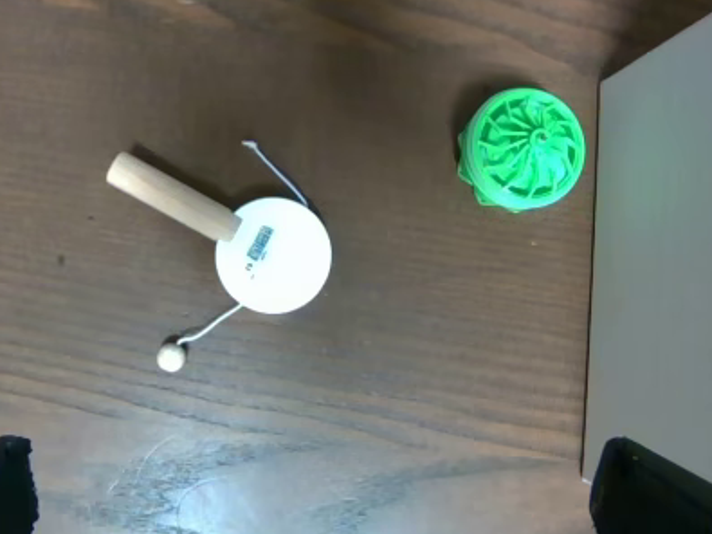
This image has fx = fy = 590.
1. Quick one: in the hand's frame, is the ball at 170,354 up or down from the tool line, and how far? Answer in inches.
3.0 down
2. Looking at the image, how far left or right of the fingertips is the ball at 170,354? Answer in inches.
2.3 to the left
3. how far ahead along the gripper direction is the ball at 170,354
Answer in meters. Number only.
0.139
